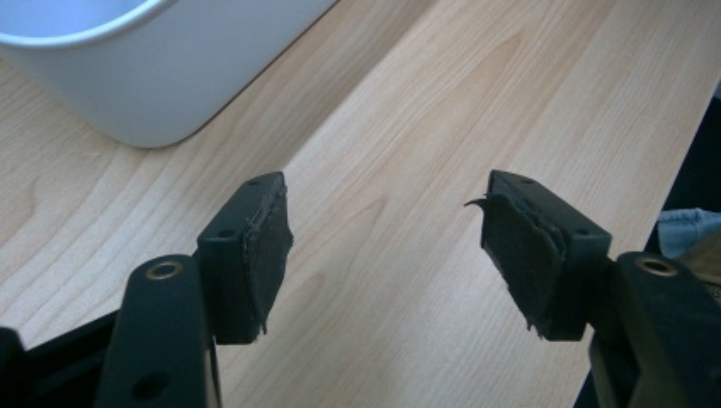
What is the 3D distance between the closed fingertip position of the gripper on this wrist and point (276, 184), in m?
0.037

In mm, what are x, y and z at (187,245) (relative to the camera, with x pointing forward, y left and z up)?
(169, 79, -19)

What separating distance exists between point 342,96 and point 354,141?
29mm

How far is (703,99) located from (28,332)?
38.0 cm

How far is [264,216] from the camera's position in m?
0.088

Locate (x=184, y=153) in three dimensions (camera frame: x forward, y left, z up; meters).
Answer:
(0.183, 0.087, 0.025)

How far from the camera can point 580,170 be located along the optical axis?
0.204 meters

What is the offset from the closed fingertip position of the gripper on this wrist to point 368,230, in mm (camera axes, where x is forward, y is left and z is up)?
(67, 6, -5)

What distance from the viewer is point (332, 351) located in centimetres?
16.1

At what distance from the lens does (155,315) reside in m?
0.062

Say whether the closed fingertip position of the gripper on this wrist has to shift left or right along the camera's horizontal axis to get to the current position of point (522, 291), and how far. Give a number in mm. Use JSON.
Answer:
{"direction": "right", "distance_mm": 29}

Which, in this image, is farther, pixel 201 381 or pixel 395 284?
pixel 395 284

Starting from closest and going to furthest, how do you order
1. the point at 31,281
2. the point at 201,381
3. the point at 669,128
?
1. the point at 201,381
2. the point at 31,281
3. the point at 669,128

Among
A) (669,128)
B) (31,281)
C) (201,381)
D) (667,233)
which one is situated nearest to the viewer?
(201,381)

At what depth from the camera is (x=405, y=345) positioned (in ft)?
0.542

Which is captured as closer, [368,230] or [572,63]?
[368,230]

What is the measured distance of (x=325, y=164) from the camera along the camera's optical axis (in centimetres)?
18.9

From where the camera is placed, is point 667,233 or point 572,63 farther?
point 667,233

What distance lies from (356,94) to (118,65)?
4.52 inches

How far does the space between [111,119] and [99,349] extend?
0.114m

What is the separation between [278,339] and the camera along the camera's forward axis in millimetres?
161

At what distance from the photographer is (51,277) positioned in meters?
0.159

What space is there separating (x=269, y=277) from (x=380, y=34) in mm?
179

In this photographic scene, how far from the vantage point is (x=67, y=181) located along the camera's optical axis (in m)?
0.172

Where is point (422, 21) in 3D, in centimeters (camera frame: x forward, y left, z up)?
(22.6, -3.8, 11.3)

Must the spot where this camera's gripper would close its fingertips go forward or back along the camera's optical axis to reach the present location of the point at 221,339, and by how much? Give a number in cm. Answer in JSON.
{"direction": "back", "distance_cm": 3.3}

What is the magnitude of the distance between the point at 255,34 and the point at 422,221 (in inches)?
4.67
